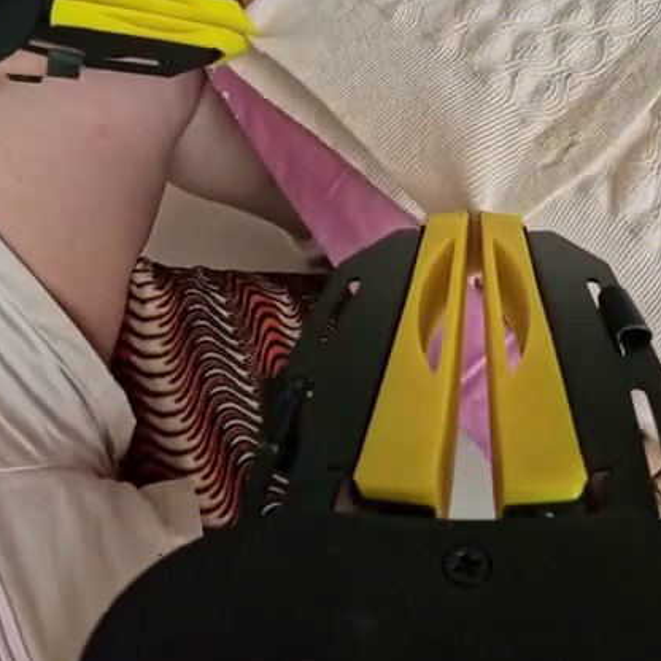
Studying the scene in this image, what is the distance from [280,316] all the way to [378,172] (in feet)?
0.897

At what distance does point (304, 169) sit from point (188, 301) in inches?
7.06

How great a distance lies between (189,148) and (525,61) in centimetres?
39.9

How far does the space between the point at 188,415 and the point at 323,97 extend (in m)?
0.258

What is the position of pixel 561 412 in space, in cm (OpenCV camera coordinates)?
(3.6, 1.5, 6.6)

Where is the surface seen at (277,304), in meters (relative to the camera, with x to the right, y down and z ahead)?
(-0.059, -0.027, 0.501)

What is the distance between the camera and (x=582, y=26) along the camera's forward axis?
0.183 meters

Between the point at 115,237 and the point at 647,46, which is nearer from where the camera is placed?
the point at 647,46

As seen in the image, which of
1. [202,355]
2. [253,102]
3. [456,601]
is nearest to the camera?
[456,601]

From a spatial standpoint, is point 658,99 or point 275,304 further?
point 275,304

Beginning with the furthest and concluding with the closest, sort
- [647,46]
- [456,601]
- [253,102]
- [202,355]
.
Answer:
[202,355] > [253,102] > [647,46] > [456,601]

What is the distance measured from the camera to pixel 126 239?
358 mm

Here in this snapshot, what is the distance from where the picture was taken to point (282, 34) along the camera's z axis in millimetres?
260

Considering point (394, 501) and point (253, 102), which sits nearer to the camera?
point (394, 501)

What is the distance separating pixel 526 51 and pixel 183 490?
38.1 centimetres

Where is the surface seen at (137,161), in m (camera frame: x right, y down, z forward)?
(-0.175, -0.133, 0.364)

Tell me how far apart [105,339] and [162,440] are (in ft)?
0.284

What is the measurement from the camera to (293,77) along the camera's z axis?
26.6 cm

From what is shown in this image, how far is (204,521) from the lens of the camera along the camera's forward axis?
1.111 ft

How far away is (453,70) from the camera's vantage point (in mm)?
218

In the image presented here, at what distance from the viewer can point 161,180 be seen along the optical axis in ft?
1.355

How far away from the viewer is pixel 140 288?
378 mm

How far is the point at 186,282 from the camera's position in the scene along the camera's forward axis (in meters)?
0.418
